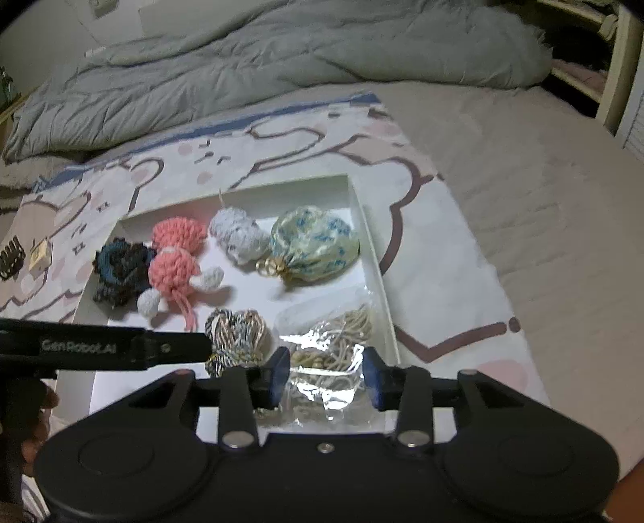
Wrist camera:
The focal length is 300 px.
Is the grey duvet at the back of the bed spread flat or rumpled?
Rumpled
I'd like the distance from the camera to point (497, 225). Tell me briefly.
In camera coordinates, point (497, 225) has a depth of 0.346 meters.
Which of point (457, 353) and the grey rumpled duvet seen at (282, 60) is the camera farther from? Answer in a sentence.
Of point (457, 353) and the grey rumpled duvet seen at (282, 60), the one farther from the camera is the grey rumpled duvet seen at (282, 60).
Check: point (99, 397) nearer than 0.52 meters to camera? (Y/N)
Y.
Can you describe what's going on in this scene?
A black gripper is held over a bed, facing a shallow white box of small craft-like items such as bundles of cord, a pink crocheted piece and a patterned fabric pouch. The box rests on a cloth printed with cartoon animals. A grey duvet lies further back on the bed.
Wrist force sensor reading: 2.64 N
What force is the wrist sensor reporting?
2.64 N
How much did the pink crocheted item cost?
I can't tell its price from a photo.
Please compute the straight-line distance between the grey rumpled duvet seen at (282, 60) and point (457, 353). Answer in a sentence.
The grey rumpled duvet seen at (282, 60) and point (457, 353) are 0.758 meters apart.
